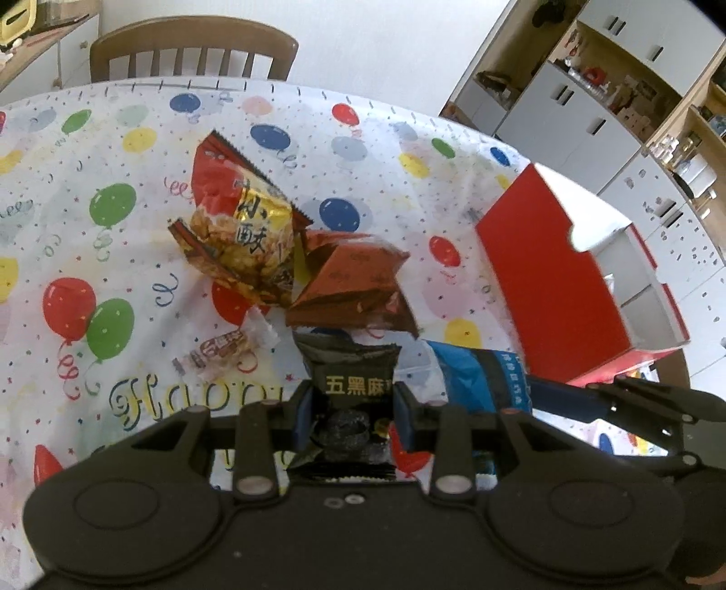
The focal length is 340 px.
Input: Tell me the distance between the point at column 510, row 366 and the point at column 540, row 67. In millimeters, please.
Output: 2673
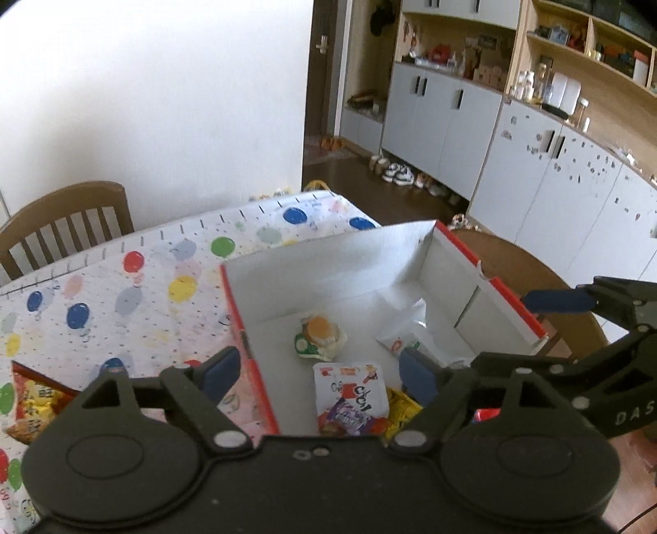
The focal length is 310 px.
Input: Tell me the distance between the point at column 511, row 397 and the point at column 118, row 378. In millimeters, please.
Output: 116
